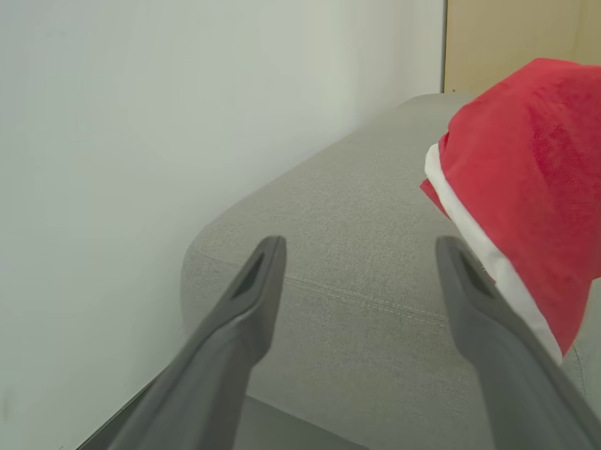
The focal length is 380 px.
From where this photo was taken, how far away is the spot at [90, 309]?
23.9 in.
What's the camera depth reading for the pale wooden panel located at [516, 4]?
50.6 in.
what is distance of the spot at [22, 125] to the camera
18.9 in.
Next, the distance between the spot at [146, 139] and the pale wooden panel located at [516, 4].
57.2 in.
what is distance of the spot at [146, 139] to the camera
24.0 in.
Of the spot at [235, 317] and the spot at [563, 149], which lies nearer to the camera?
The spot at [235, 317].
From the camera, how far is the spot at [309, 146]?
37.2 in.
For this image, determine the depth of the spot at [25, 274].
20.7 in.
